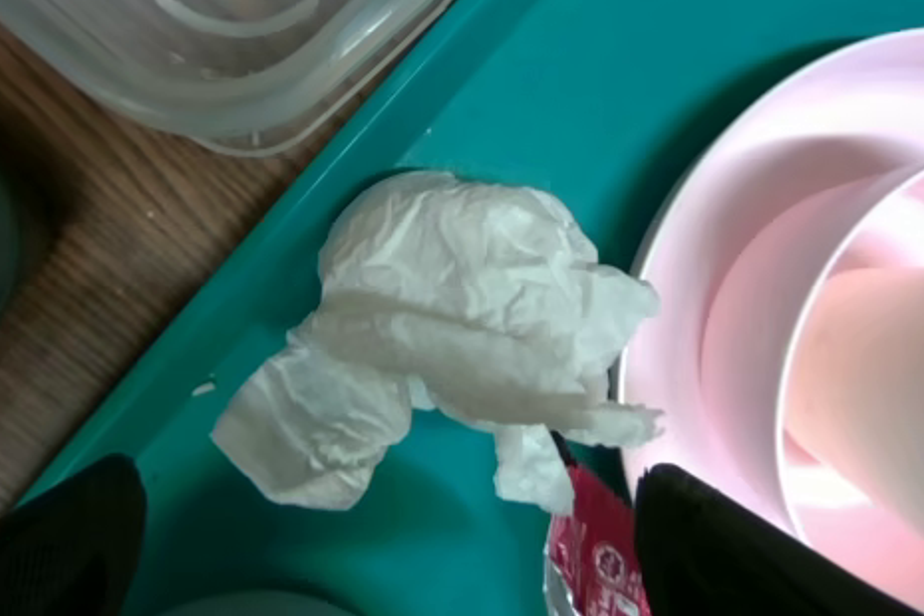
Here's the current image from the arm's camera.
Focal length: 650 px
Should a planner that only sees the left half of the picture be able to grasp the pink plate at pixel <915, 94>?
no
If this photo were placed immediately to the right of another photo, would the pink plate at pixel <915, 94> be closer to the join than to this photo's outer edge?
no
